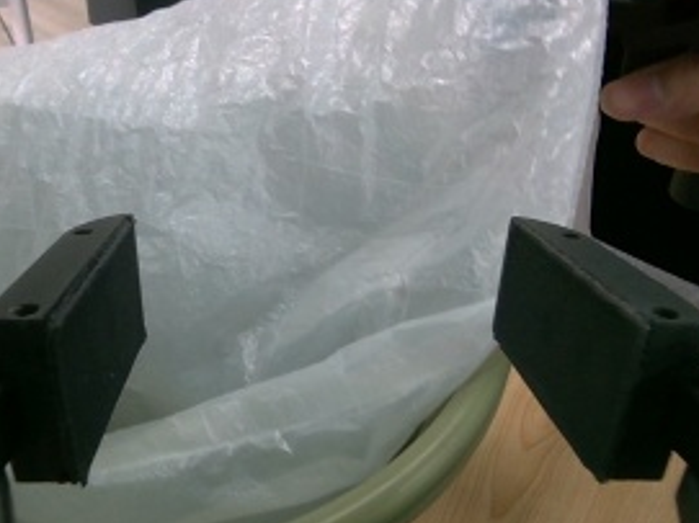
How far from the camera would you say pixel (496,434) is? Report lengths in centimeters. Estimated at 36.3 cm.
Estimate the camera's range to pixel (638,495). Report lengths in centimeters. 34.9 cm from the camera.
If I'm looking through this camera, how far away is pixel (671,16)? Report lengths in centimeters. Maybe 17.2 cm.
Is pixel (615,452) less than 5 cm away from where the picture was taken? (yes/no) No.
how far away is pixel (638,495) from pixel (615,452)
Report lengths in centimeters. That's roughly 31.4 cm.
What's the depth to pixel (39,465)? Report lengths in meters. Pixel (39,465) sits about 0.072 m away.
